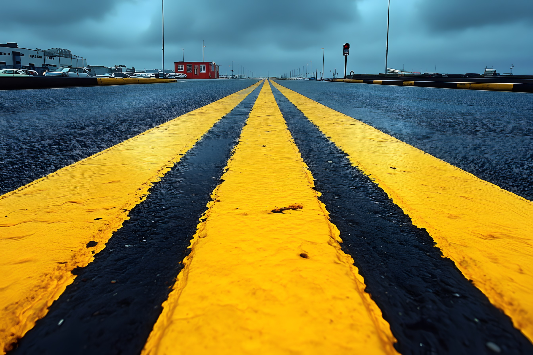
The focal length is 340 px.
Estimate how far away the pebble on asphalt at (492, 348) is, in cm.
69.2
